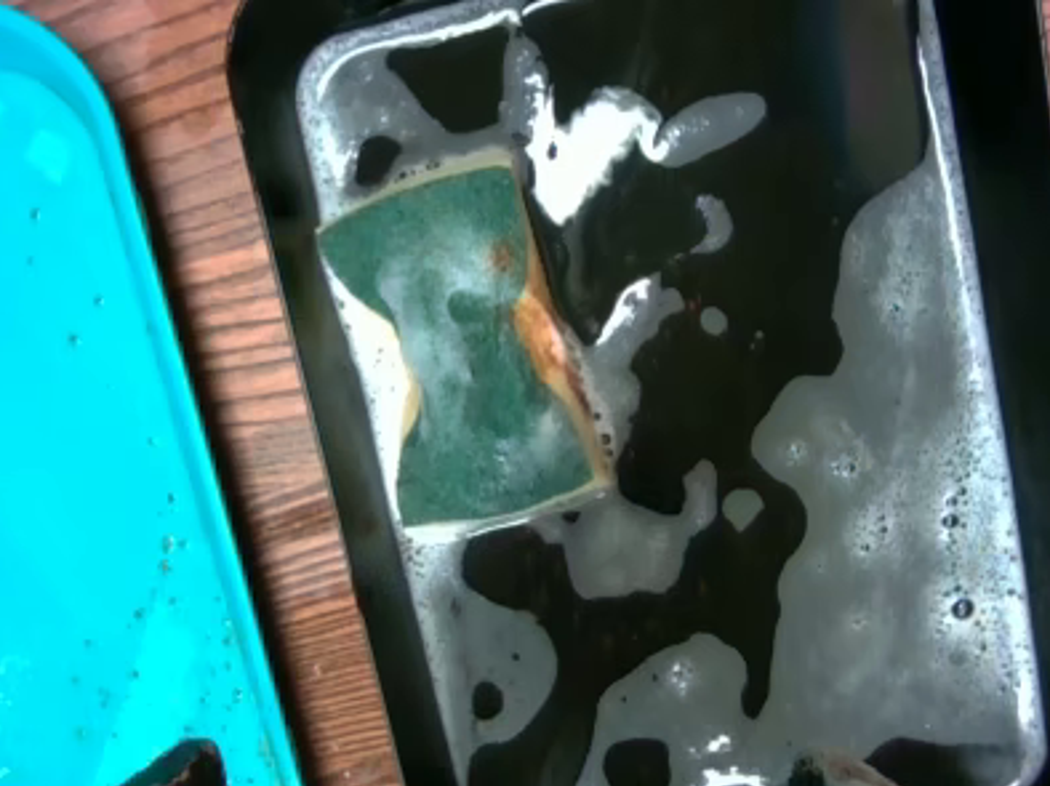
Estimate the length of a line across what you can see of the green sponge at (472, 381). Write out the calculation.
Real span ≈ 9.0 cm
Endpoints: (412, 179), (514, 519)
Span in the image = √((514 - 412)² + (519 - 179)²) = 355 px
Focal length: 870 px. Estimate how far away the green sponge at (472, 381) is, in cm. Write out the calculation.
Depth = focal length × real span / span in the image = 870 × 9.0 / 355 = 22.1 cm
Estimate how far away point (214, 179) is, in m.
0.252
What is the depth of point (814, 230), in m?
0.234
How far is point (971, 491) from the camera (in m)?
0.240
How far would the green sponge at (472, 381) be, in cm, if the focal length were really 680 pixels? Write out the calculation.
Depth = focal length × real span / span in the image = 680 × 9.0 / 355 = 17.2 cm
